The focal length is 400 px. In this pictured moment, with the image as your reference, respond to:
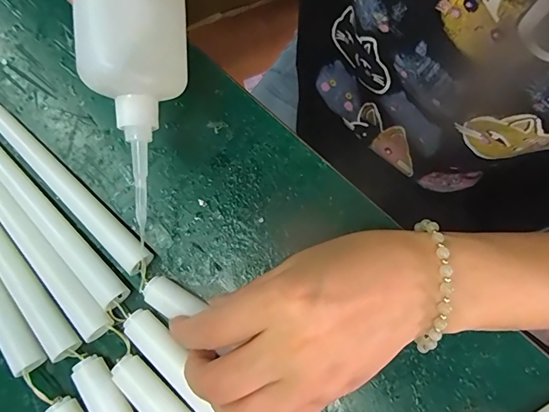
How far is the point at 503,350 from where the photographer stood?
220 millimetres

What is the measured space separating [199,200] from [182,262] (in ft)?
0.13

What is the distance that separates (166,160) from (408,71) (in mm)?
190

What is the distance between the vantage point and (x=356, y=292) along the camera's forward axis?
0.18 metres

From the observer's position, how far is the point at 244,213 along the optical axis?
0.794 feet

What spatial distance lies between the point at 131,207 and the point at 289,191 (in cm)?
9.8

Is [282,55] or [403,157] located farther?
[282,55]

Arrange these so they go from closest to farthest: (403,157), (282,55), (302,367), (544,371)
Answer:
(302,367) → (544,371) → (403,157) → (282,55)

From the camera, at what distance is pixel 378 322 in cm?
18.0

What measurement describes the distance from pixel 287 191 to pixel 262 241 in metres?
0.03

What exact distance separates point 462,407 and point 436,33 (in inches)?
8.79

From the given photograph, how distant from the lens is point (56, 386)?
0.724 feet

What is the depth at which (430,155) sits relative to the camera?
350 millimetres

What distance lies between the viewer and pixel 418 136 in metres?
0.35

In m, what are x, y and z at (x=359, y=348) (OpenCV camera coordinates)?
(0.038, 0.063, 0.176)

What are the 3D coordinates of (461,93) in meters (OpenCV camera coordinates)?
(0.125, -0.076, 0.267)

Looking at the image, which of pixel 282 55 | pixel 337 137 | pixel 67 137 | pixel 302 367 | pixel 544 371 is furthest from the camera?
pixel 282 55

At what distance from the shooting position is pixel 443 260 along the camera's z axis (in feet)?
0.62

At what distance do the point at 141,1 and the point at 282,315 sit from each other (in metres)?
0.16

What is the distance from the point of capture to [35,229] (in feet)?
0.81

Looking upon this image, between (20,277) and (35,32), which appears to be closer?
(20,277)

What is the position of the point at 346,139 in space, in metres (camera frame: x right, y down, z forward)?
(0.082, -0.076, 0.452)

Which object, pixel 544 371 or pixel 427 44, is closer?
pixel 544 371
